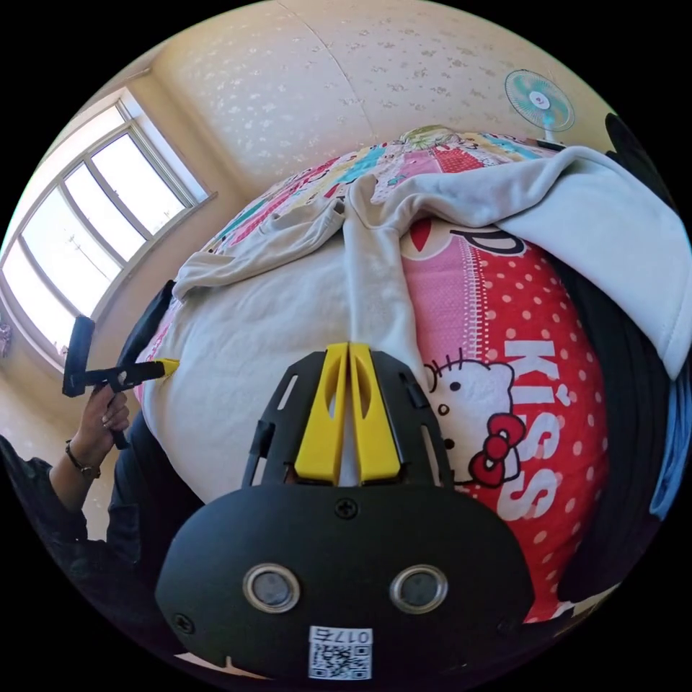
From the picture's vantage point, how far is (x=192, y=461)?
17.3cm

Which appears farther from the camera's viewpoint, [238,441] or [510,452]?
[238,441]

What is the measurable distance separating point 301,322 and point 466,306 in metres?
0.170

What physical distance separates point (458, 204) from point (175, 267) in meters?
2.276

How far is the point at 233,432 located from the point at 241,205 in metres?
2.592

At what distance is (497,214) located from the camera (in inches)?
6.81

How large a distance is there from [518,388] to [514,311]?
71 millimetres

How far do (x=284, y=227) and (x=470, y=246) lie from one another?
41.7 cm

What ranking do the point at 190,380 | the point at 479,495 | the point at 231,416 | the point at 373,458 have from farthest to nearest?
the point at 190,380, the point at 231,416, the point at 479,495, the point at 373,458

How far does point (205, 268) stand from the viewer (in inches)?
15.44

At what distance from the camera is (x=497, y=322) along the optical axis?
136mm

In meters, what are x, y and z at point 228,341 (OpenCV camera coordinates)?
(-0.164, -0.015, 0.256)

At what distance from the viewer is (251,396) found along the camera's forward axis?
0.617 feet

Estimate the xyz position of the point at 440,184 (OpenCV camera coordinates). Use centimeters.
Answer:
(13.5, -23.9, 21.2)

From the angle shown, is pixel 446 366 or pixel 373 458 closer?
pixel 373 458

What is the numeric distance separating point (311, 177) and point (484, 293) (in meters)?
1.298

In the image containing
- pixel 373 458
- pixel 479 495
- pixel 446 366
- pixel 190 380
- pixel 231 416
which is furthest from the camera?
pixel 190 380

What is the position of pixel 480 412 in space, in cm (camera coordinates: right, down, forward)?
(8.5, 3.8, 10.9)

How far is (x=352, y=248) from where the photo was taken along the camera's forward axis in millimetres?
231

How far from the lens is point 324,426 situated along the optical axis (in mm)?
73

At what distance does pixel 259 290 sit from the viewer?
305mm

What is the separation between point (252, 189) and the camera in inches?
65.33

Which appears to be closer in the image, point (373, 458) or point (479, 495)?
point (373, 458)
